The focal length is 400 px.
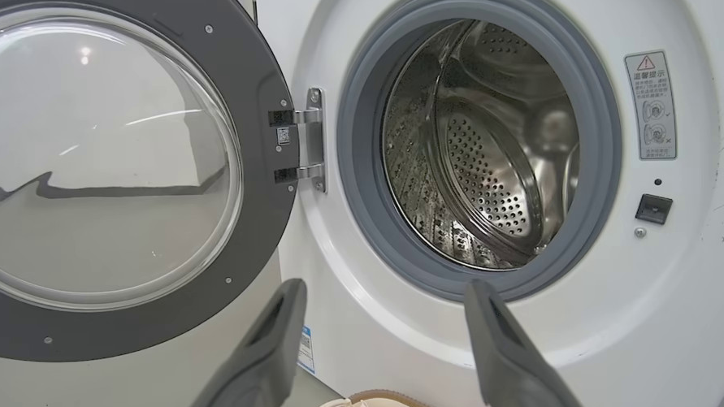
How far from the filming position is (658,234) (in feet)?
1.03

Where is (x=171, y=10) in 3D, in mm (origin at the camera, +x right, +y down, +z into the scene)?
(-186, -188, 396)

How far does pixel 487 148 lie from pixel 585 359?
0.46m

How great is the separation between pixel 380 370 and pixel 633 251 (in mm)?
377

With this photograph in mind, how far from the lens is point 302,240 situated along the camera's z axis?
61.4 centimetres

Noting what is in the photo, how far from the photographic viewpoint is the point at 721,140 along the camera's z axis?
0.26 m

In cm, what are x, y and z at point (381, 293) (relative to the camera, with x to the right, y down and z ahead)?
(2.6, 12.7, 55.0)

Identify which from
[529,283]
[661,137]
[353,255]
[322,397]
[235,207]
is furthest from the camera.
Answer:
[322,397]

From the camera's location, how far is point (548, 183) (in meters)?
0.71

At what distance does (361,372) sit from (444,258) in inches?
9.06

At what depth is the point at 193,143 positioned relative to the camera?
42.6 cm

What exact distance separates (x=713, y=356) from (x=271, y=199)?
0.47 meters

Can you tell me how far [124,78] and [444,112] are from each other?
54.2 cm

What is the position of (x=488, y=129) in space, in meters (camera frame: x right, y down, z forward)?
(0.229, -0.134, 0.730)

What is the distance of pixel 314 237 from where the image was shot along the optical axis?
1.935 ft

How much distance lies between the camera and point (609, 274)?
0.35 meters

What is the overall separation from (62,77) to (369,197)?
1.144 ft

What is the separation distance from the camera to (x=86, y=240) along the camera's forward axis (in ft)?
1.30

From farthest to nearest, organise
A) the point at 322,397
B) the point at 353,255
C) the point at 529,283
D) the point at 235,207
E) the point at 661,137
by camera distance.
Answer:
the point at 322,397 > the point at 353,255 > the point at 235,207 > the point at 529,283 > the point at 661,137

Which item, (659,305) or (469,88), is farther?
(469,88)

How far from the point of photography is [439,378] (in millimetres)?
493

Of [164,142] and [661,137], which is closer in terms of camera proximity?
[661,137]
